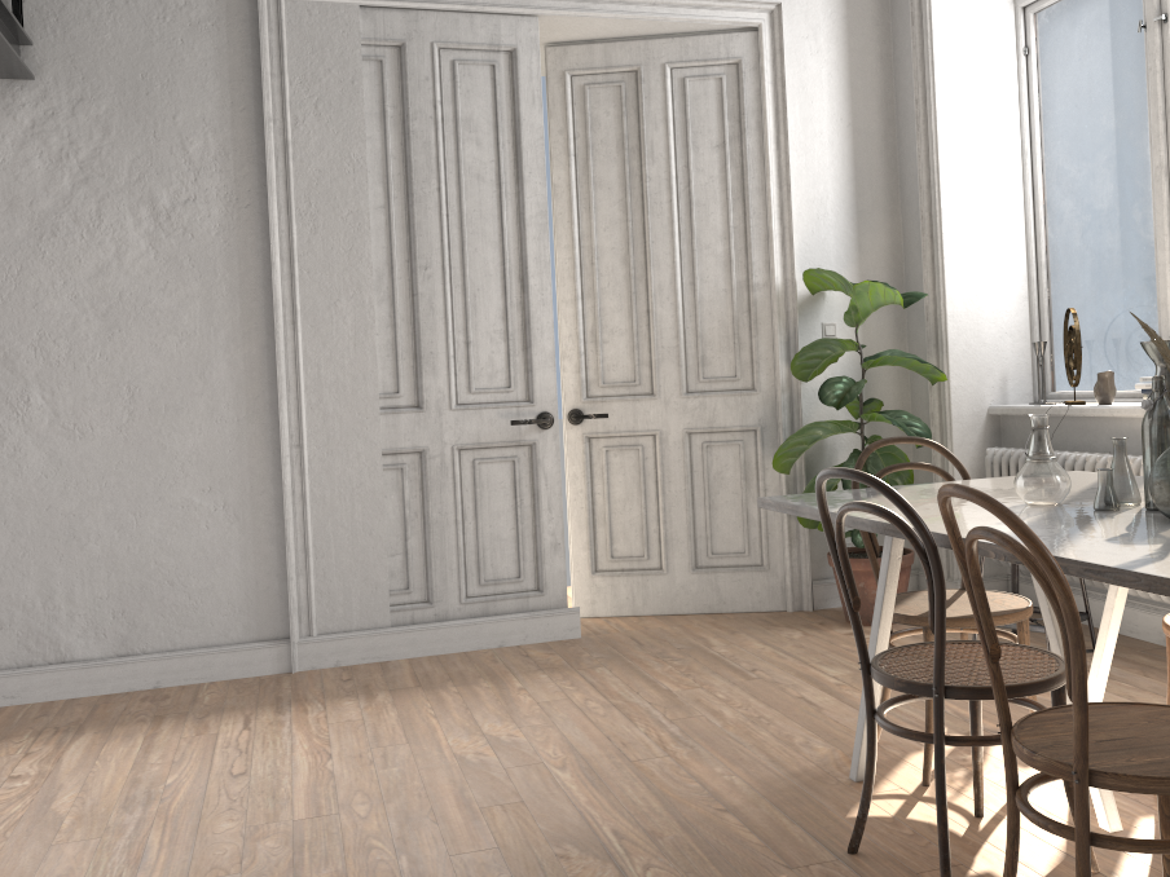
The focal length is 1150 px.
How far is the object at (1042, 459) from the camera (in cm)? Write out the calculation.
Opposite edges: (1046, 414), (1027, 503)
True size ~ 22.4 cm
Size in pixels = sqrt((1046 - 1027)**2 + (503 - 414)**2) = 91 px
Depth = focal length * true size / size in pixels = 1150 * 22.4 / 91 = 283.1 cm
